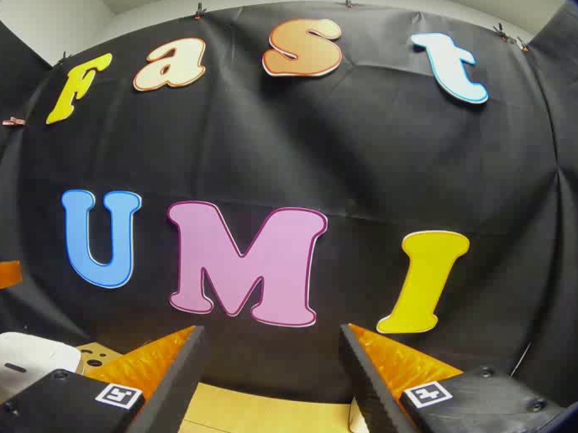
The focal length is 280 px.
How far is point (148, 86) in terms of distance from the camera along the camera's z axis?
1.959 ft

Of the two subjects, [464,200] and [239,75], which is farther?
[239,75]

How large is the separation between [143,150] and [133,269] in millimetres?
344

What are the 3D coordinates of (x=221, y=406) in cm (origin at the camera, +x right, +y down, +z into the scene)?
(-17.1, 60.3, 55.7)

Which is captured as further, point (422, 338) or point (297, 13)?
point (297, 13)

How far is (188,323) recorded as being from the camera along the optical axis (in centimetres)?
60.1

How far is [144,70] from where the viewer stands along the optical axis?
1.985 feet

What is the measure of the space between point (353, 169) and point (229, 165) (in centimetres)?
27.4

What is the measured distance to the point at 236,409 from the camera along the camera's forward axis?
21.95 inches

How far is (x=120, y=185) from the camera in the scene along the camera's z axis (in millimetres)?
578

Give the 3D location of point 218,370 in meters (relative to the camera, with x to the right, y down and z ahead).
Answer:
(-0.186, 0.489, 0.620)

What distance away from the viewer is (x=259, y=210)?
0.573 m

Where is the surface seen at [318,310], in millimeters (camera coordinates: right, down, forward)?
(71, 242, 577)

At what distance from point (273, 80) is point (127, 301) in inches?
30.52

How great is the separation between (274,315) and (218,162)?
16.42 inches

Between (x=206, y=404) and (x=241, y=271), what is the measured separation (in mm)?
475

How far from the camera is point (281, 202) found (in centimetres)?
57.3

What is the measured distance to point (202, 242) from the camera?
574mm

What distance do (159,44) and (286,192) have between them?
2.272 feet

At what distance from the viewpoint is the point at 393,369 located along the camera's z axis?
87mm

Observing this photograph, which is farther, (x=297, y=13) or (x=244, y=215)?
(x=297, y=13)
